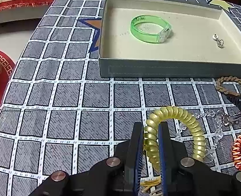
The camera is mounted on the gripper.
> Work out how far the point at [6, 154] is from the camera's viewpoint.
approx. 0.17 meters
> Please identify which of the point at [111, 127] and the point at [146, 92] is nearest the camera.
the point at [111, 127]
> How far off is the point at [75, 105] from whoever took this picture?
approx. 0.22 meters
> So how far away from us is the point at [61, 113] in this picture?
approx. 0.21 meters
> the depth at the point at [66, 163]?
approx. 0.18 meters
> Give me the range from the camera to the point at [49, 29].
approx. 0.30 meters
